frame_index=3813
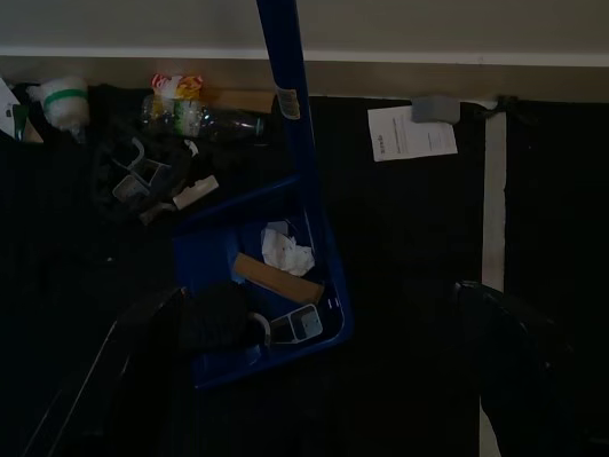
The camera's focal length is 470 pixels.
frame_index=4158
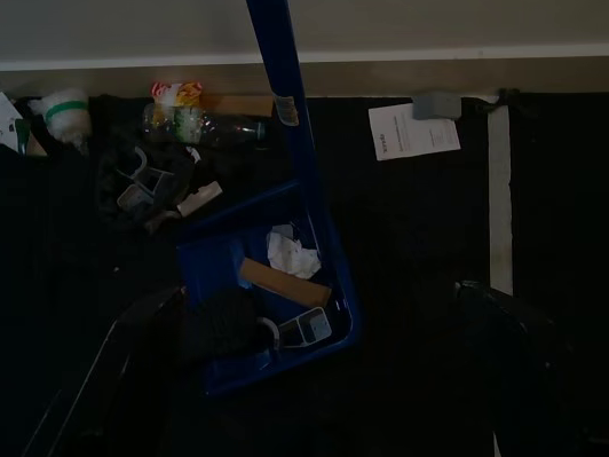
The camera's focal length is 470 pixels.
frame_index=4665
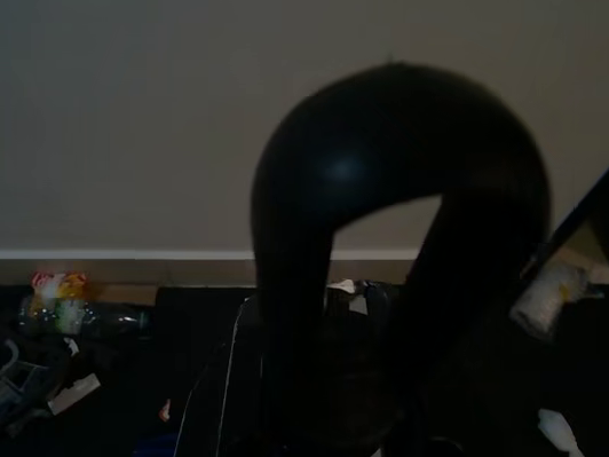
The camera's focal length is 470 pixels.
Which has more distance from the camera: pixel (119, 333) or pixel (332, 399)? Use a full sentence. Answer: In this photo, of pixel (332, 399) and pixel (119, 333), the more distant one is pixel (119, 333).
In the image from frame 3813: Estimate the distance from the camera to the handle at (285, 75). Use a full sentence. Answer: From the lens, the handle at (285, 75) is about 26.6 centimeters away.
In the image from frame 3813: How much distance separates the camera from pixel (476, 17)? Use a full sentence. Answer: The estimated depth of pixel (476, 17) from the camera is 61.0 centimeters.
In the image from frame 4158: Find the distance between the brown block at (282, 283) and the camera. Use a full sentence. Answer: Relative to the camera, the brown block at (282, 283) sits at a depth of 67.7 centimeters.
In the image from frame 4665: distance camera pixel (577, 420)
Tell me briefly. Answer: In camera coordinates, pixel (577, 420) has a depth of 74.0 centimeters.
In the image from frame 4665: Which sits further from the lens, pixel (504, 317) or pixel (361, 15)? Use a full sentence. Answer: Of pixel (361, 15) and pixel (504, 317), the more distant from the viewpoint is pixel (504, 317).
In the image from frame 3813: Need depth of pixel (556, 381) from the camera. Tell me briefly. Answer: The range from the camera to pixel (556, 381) is 7.3 centimeters.
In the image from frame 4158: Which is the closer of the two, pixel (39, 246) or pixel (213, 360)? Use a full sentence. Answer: Of pixel (39, 246) and pixel (213, 360), the shallower in depth is pixel (213, 360).
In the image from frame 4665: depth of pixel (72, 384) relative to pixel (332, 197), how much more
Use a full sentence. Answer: The depth of pixel (72, 384) exceeds that of pixel (332, 197) by 66.6 centimeters.
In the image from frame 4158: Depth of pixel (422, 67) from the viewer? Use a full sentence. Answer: The estimated depth of pixel (422, 67) from the camera is 69.6 centimeters.
